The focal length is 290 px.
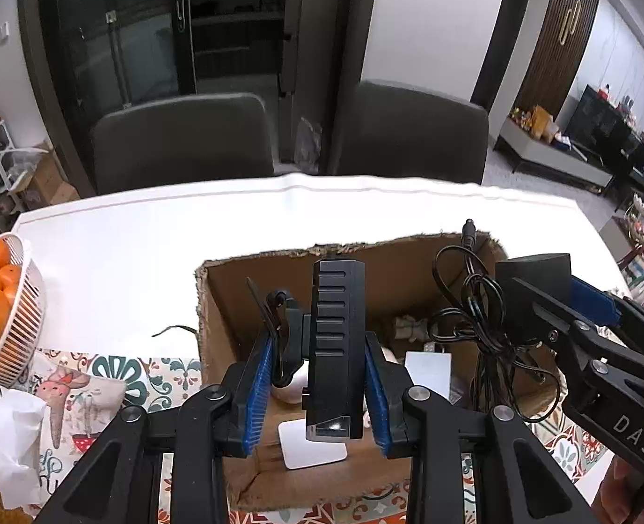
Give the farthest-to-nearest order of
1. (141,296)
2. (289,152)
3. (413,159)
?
1. (289,152)
2. (413,159)
3. (141,296)

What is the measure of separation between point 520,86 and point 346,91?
1.92 meters

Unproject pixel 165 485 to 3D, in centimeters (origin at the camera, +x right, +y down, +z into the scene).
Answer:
(-15.4, 22.1, 18.9)

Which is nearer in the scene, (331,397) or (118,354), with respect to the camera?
(331,397)

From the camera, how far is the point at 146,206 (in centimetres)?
40.4

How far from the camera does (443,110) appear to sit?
1.899 ft

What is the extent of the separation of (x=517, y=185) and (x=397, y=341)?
7.874ft

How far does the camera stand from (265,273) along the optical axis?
0.626ft

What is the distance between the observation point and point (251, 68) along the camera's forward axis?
8.060 ft

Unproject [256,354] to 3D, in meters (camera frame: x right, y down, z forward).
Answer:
(-0.024, 0.034, 0.101)

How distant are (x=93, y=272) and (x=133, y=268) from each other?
75 mm

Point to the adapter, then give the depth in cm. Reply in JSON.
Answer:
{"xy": [535, 270], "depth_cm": 10.9}

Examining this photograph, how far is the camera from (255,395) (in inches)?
3.22

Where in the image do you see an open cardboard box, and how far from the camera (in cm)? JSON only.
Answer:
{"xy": [225, 309], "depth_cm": 21.3}

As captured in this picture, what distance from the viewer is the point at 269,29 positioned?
2132 mm

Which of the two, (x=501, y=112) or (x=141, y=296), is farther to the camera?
(x=501, y=112)

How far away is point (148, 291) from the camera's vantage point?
31.7 cm

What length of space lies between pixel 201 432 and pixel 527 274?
141 mm

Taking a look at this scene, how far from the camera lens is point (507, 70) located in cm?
181.1
